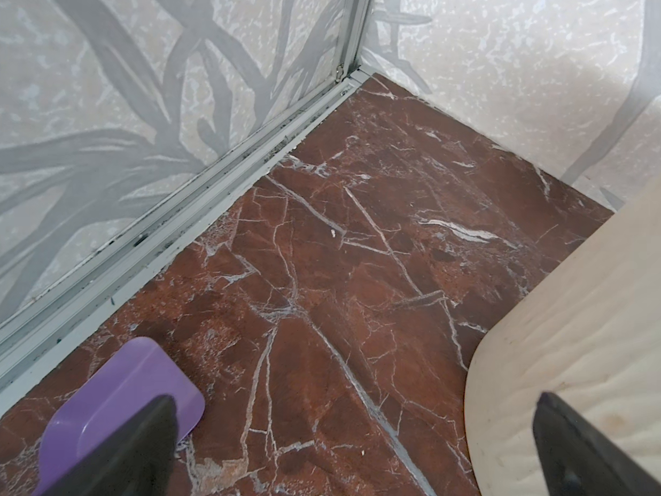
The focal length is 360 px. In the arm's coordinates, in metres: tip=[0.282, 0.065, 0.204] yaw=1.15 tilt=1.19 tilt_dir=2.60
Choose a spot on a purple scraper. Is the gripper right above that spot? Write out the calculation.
Purple scraper: pixel (140, 374)
Spot straight below the gripper: (274, 487)
Offset right in the picture ≈ -0.097 m
Offset up in the picture ≈ 0.052 m
Picture right, in the arm's axes = (cos(yaw), sin(yaw)) = (cos(1.15), sin(1.15)) = (0.408, 0.913)
Picture up, in the arm's axes = (-sin(yaw), cos(yaw)) = (-0.913, 0.408)
Move = offset right × picture right + offset up × picture up = -0.097 × (0.408, 0.913) + 0.052 × (-0.913, 0.408) = (-0.087, -0.067) m
Goal = tip + move = (0.282, 0.065) + (-0.087, -0.067) = (0.195, -0.002) m
Distance to move = √((-0.087)² + (-0.067)²) = 0.110 m
Lined up (within 0.02 m)? 0.110 ≥ 0.02, so no
